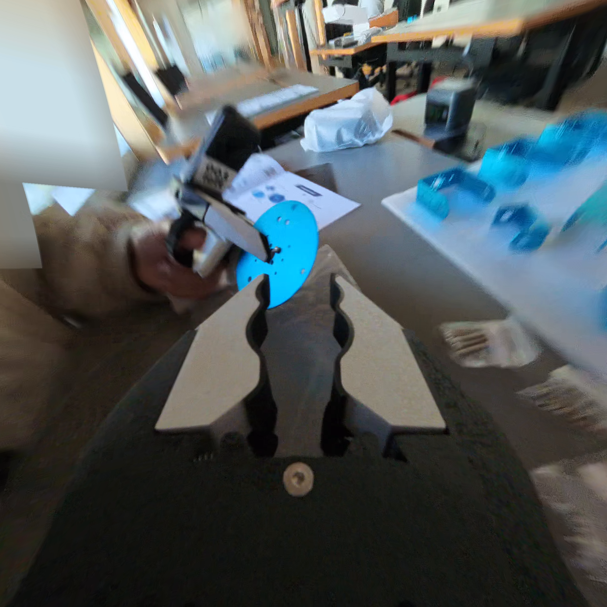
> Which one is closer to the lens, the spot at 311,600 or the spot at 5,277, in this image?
spot at 311,600
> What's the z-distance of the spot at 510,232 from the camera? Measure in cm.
26.2
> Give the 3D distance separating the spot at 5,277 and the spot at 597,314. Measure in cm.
53.1
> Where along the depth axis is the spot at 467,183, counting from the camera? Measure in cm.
31.5
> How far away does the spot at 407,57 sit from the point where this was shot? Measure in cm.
154.6
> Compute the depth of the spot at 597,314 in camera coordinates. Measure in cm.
19.0
